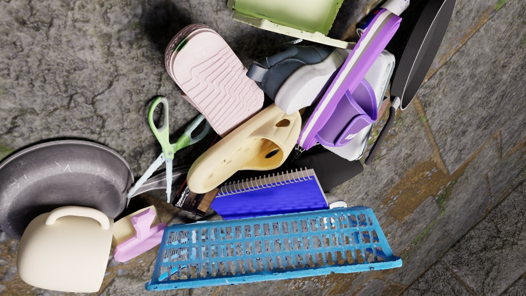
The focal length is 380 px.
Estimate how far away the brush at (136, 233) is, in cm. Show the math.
Edges: (113, 251), (166, 224)
Actual span across the line of sight ≈ 8.8 cm
Span in pixels = √((166 - 113)² + (251 - 224)²) = 59 px
Distance = focal length · actual span / span in pixels = 380 · 8.8 / 59 = 56.7 cm
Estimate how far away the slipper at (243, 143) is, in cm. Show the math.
Edges: (190, 190), (300, 114)
Actual span across the line of sight ≈ 21.7 cm
Span in pixels = √((300 - 190)² + (190 - 114)²) = 134 px
Distance = focal length · actual span / span in pixels = 380 · 21.7 / 134 = 61.5 cm
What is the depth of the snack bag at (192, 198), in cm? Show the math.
Edges: (218, 135), (177, 208)
Actual span across the line of sight ≈ 13.9 cm
Span in pixels = √((218 - 177)² + (208 - 135)²) = 84 px
Distance = focal length · actual span / span in pixels = 380 · 13.9 / 84 = 62.9 cm
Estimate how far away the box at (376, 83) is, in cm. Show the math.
Edges: (394, 57), (337, 154)
Actual span across the line of sight ≈ 20.4 cm
Span in pixels = √((394 - 337)² + (154 - 57)²) = 113 px
Distance = focal length · actual span / span in pixels = 380 · 20.4 / 113 = 68.6 cm
